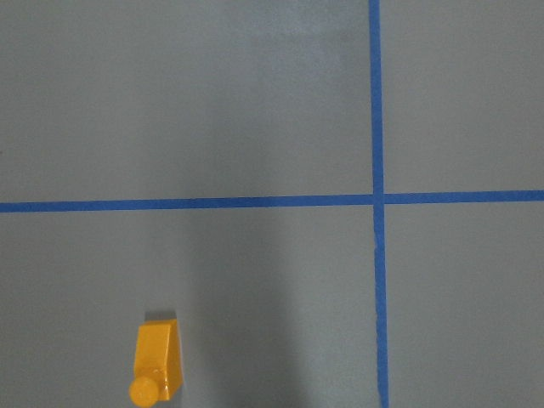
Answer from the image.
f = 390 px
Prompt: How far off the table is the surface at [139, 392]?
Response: 2.2 inches.

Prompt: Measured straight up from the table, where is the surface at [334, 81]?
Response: 0.0 inches.

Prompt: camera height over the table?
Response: 15.0 inches.

